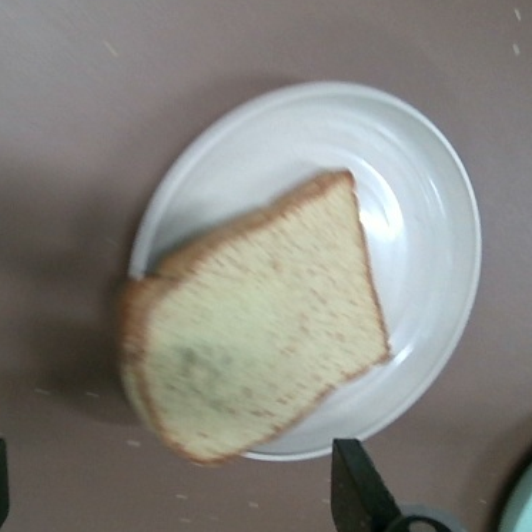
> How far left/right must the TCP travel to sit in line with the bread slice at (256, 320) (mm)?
34 millimeters to the right, approximately.
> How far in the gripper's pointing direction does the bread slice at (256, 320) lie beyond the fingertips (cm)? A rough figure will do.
About 10 centimeters along the axis.
